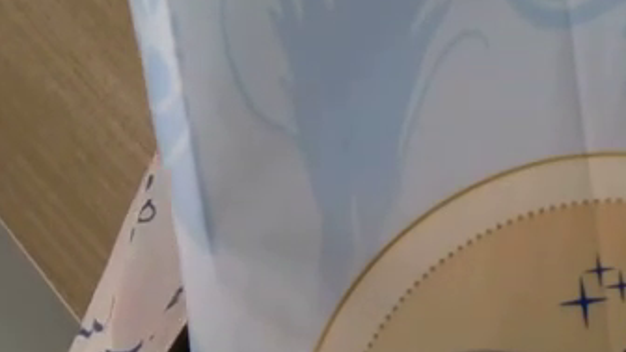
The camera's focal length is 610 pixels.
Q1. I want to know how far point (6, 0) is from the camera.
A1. It's roughly 38 cm from the lens.

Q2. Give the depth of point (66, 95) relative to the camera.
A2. 34 cm, roughly.

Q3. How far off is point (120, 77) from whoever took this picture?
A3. About 34 cm.

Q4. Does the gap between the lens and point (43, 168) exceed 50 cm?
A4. no

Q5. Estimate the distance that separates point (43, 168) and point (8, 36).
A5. Roughly 9 cm.

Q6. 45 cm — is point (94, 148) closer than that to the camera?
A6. yes

